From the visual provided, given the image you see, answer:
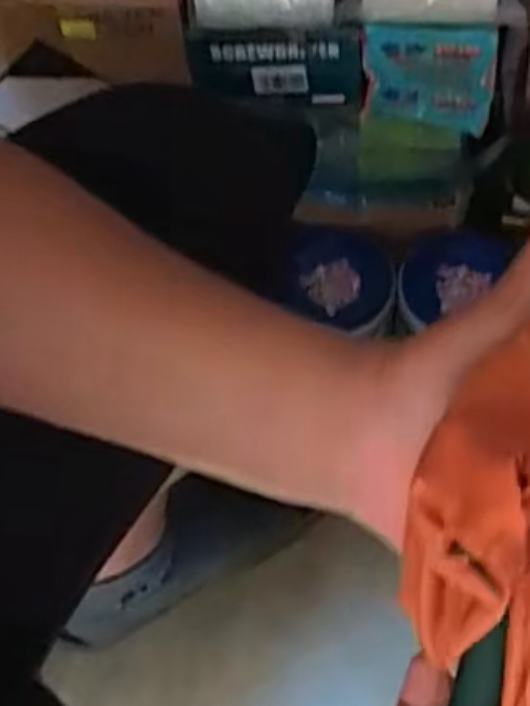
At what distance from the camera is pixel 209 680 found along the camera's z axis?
79.5cm

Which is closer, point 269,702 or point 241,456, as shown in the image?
point 241,456

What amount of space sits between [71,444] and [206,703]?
0.390m

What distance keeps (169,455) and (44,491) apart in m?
0.161

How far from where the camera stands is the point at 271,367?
318 mm

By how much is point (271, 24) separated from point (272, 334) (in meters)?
0.333

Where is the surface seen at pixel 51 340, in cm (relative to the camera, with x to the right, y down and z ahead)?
(-7.6, -0.6, 33.9)

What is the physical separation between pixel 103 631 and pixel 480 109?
51.5cm

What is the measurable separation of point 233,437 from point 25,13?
1.317 feet

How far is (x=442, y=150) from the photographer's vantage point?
703mm

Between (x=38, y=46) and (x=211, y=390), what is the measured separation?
1.321 feet

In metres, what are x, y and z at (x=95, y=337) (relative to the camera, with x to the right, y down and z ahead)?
(-0.060, -0.007, 0.331)

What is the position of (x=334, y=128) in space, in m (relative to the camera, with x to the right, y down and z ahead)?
(0.054, -0.176, 0.683)

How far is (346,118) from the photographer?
0.671 m

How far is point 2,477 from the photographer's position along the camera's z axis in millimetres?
486

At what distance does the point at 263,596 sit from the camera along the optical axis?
2.643ft

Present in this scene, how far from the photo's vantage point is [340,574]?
2.584 ft

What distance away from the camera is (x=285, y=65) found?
2.028ft

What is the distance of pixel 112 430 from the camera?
1.165 feet
